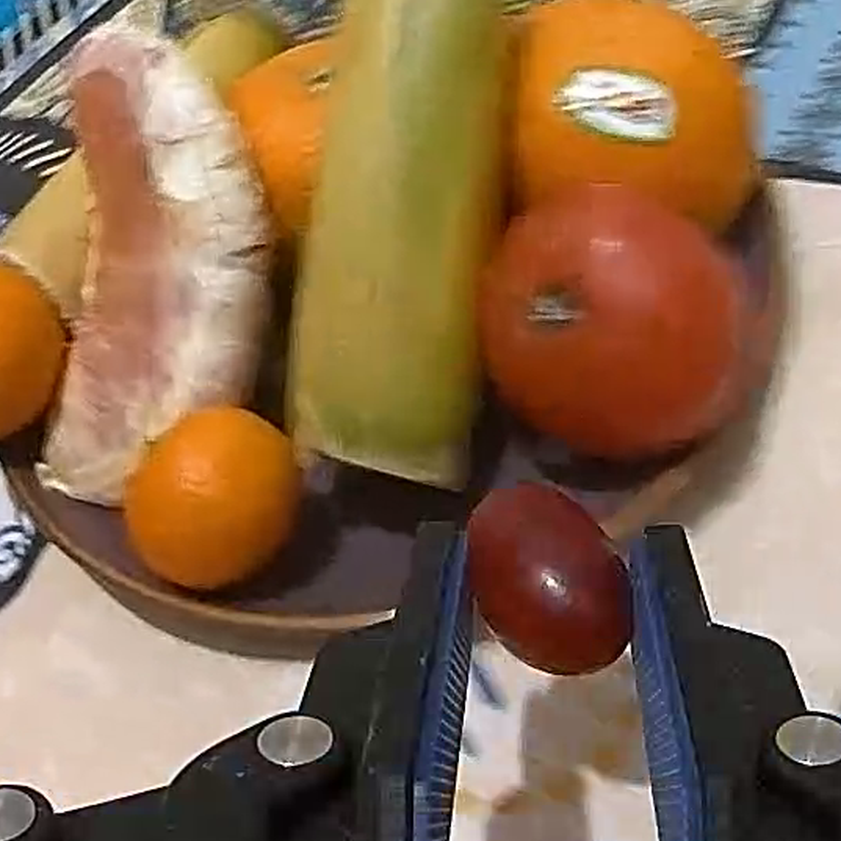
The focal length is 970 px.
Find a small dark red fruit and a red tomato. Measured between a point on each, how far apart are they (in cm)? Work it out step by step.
Small dark red fruit: pixel (552, 578), depth ≈ 11.2 cm
Red tomato: pixel (608, 318), depth ≈ 15.8 cm
Offset across the image ≈ 3.2 cm
Depth offset = 15.8 − 11.2 = 4.6 cm
Straight-line distance = √(offset across the image² + depth offset²) = √(3.2² + 4.6²) = 5.6 cm
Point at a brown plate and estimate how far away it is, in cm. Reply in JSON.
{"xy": [191, 595], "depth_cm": 16.3}
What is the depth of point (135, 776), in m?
0.157
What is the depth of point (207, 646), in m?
0.175
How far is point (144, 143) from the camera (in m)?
0.188
